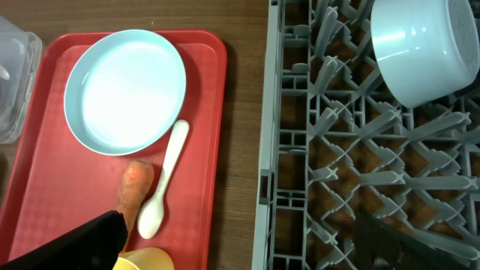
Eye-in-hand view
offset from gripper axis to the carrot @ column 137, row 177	Left by 12.0cm and down by 9.4cm.
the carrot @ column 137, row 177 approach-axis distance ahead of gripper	16.8cm.
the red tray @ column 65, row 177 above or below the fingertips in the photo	Above.
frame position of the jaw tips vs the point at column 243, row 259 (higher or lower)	Higher.
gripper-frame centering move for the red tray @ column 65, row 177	Left by 24.7cm and down by 12.7cm.
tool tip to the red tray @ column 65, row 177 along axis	21.4cm.
